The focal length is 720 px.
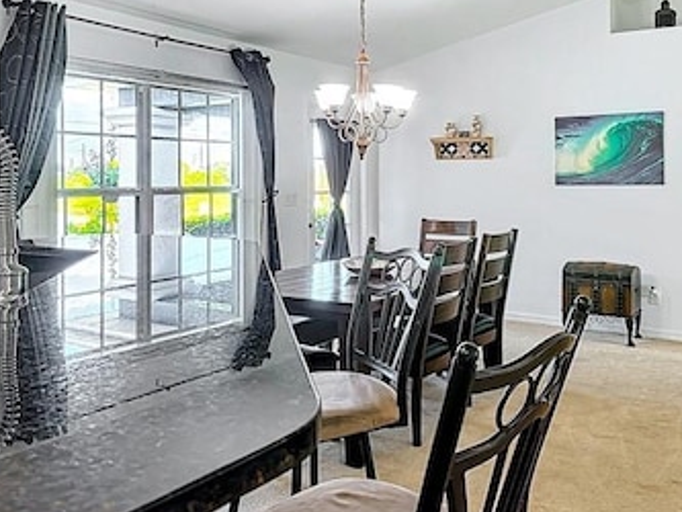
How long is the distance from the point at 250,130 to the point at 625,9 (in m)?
3.46

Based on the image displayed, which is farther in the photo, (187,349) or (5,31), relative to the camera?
(5,31)

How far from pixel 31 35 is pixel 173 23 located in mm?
1297

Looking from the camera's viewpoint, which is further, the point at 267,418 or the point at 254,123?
the point at 254,123

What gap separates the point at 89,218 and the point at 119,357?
3.93m

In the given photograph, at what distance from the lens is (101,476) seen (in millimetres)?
682

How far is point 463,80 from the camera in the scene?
21.9ft

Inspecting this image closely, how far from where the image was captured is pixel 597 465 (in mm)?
3246

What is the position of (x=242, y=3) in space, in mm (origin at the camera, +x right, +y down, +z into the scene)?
(-693, -1791, 5001)

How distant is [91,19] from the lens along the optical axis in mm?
4681

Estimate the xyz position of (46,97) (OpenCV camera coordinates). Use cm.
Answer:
(-171, -93, 426)

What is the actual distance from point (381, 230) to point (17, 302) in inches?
226

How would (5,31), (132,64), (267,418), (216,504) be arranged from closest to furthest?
(216,504) < (267,418) < (5,31) < (132,64)

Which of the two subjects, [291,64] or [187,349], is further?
[291,64]

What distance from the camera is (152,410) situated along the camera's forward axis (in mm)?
864

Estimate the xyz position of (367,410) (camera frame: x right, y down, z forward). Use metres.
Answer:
(0.08, 0.42, 2.08)

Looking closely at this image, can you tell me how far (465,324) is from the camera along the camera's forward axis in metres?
3.86

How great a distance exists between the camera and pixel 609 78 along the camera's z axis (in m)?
5.83

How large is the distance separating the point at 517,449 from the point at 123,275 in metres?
1.52

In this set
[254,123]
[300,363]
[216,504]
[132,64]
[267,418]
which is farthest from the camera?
[254,123]

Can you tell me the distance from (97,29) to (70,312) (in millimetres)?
3632

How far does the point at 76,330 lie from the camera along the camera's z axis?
1412 millimetres

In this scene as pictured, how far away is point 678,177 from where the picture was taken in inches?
220
